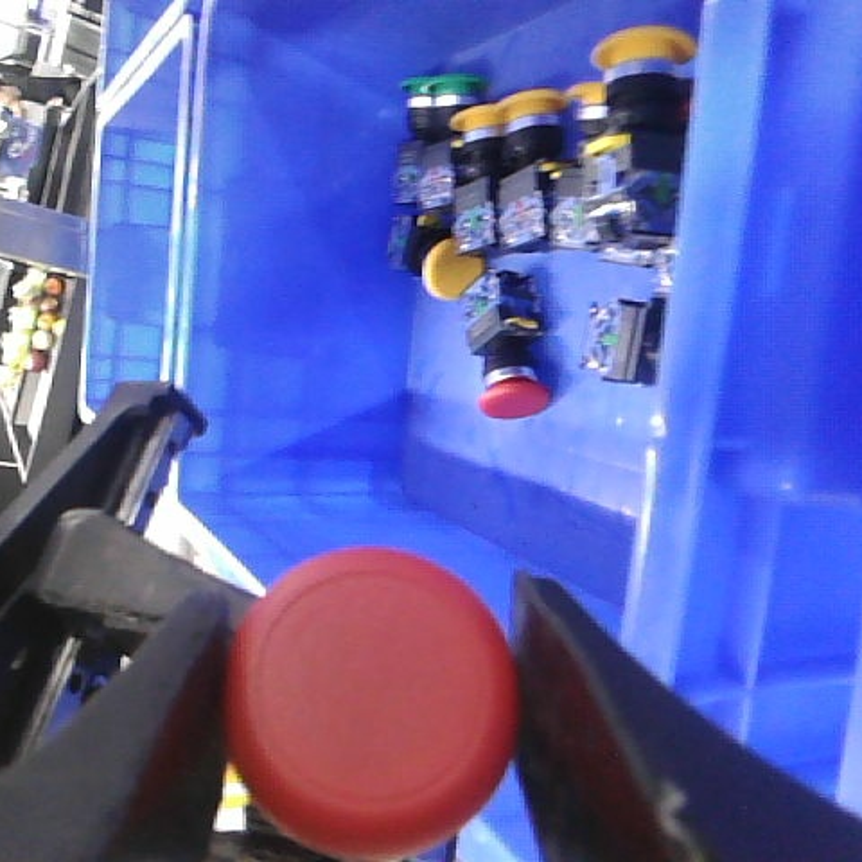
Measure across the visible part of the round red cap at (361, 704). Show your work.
Actual span ≈ 3.4 cm
Opposite edges: (223, 704), (518, 704)
Apparent span = 518 − 223 = 295 px
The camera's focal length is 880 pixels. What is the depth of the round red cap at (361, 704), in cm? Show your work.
Distance = focal length × actual span / apparent span = 880 × 3.4 / 295 = 10.1 cm
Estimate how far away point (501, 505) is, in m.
0.486
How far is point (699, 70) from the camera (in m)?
0.176
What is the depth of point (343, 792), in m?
0.094
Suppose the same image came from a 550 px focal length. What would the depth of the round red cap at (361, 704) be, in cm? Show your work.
Distance = focal length × actual span / apparent span = 550 × 3.4 / 295 = 6.3 cm
